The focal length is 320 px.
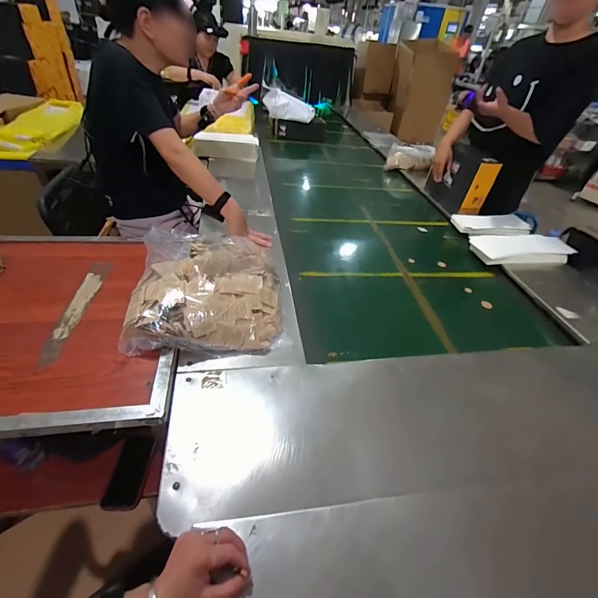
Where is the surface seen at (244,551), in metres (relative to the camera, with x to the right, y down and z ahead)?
(-0.069, 0.317, 0.403)

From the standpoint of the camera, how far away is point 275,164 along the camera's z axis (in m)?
1.94

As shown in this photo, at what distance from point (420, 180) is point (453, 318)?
2.923ft

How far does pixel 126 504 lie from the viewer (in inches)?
28.12

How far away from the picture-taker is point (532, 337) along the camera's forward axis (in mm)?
1204

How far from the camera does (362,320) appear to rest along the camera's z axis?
937 mm

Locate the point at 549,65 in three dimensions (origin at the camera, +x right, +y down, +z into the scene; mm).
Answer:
(986, -920, 1264)

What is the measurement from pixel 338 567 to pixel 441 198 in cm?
157.4

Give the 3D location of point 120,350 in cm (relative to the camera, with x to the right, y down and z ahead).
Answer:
(-34.3, 9.9, 61.8)

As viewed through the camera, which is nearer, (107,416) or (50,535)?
(107,416)

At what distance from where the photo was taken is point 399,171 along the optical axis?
6.056 ft

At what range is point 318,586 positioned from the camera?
0.41m

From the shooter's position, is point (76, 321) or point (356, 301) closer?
point (76, 321)

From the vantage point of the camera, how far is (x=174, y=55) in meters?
0.97

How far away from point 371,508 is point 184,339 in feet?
1.45

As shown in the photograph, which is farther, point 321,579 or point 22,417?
point 22,417

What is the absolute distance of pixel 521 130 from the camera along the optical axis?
117.0 centimetres

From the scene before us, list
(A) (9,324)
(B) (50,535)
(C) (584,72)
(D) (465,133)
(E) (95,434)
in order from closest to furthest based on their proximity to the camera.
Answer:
(A) (9,324)
(E) (95,434)
(B) (50,535)
(C) (584,72)
(D) (465,133)

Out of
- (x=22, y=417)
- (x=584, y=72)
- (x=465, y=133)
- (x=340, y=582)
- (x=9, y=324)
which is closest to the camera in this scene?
(x=340, y=582)

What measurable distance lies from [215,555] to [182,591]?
4.4 centimetres

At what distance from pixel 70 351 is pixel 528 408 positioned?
94.1 centimetres

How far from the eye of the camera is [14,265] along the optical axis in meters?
0.79

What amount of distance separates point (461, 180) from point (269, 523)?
1.57 metres
